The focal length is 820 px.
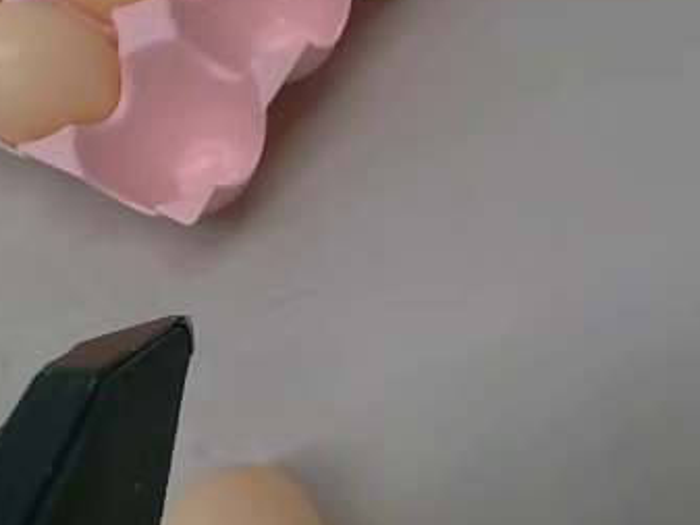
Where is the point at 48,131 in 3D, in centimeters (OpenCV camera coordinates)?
(-7.8, -3.4, 21.9)

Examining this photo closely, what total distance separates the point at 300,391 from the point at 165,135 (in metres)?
0.077

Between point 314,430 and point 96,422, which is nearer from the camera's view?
point 96,422

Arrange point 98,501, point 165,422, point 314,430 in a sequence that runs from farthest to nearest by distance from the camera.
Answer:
point 314,430
point 165,422
point 98,501

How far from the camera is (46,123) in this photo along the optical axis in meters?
0.218

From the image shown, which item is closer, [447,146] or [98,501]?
[98,501]

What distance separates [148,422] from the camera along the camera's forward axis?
0.283 ft

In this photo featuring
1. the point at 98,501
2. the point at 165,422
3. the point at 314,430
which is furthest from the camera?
the point at 314,430

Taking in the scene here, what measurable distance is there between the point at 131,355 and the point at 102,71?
15.8cm

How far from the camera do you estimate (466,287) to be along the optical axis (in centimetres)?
19.4

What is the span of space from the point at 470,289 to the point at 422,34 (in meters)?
0.086

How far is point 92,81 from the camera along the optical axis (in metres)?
0.221

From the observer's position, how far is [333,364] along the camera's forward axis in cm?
19.2

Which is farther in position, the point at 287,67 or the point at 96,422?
the point at 287,67

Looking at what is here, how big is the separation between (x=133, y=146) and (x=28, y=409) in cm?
15.1

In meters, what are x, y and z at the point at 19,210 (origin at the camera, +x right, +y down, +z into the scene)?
(-0.094, -0.015, 0.238)

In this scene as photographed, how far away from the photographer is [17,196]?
241 millimetres

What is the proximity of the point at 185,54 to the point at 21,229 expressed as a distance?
68 mm

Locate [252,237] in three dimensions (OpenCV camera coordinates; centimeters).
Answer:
(-2.5, -0.6, 21.6)

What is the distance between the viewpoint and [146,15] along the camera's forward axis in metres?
0.220

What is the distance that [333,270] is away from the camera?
205 mm

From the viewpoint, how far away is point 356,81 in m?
0.236

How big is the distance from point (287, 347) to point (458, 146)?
7.0 cm
